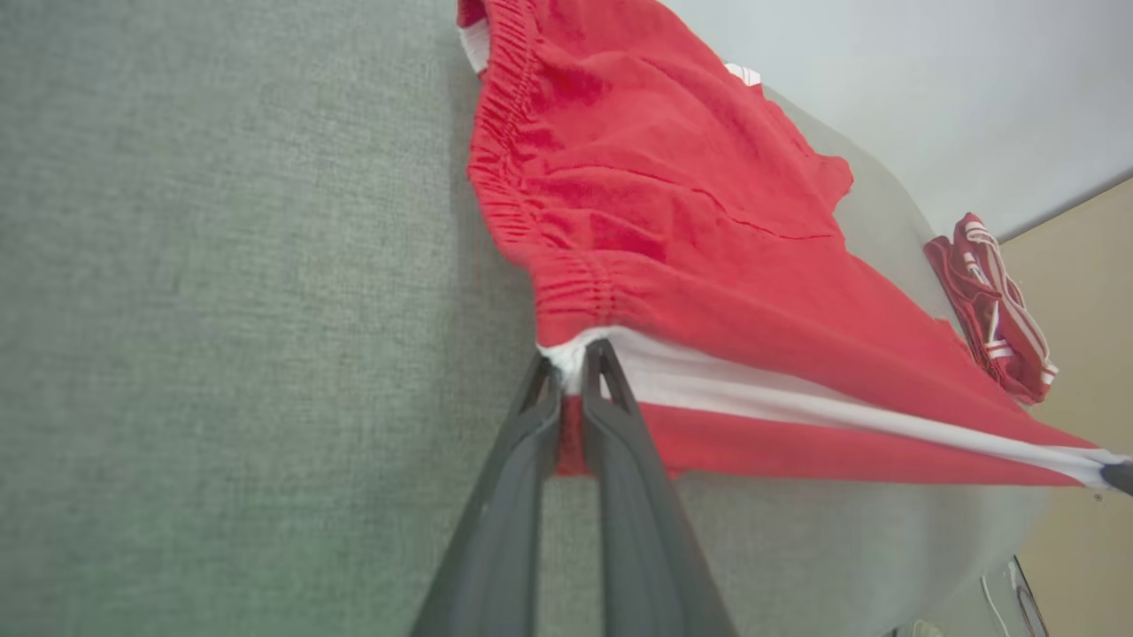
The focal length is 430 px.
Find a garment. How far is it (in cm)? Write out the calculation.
Location: (1009, 346)
Edge pixels: (954, 237), (1036, 402)
Size in the image = √((1036 - 954)² + (402 - 237)²) = 184 px
Real size ≈ 16.9 cm
Depth = focal length · real size / size in the image = 430 · 16.9 / 184 = 39.5 cm
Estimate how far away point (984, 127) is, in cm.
74.0
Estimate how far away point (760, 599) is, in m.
0.168
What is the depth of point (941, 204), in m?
0.929
